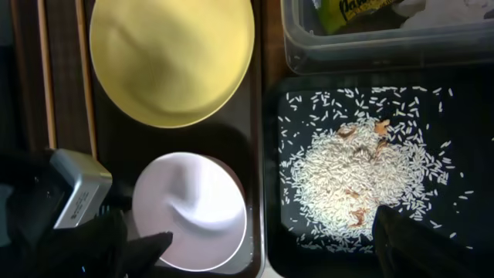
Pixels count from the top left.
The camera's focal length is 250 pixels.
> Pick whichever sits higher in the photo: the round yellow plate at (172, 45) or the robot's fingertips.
The round yellow plate at (172, 45).
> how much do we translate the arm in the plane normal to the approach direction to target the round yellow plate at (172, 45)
Left 81 mm; up 49 mm.
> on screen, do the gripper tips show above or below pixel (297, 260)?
Above.
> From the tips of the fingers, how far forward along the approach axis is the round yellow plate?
220 mm.
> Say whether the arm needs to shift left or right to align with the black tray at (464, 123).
Right.
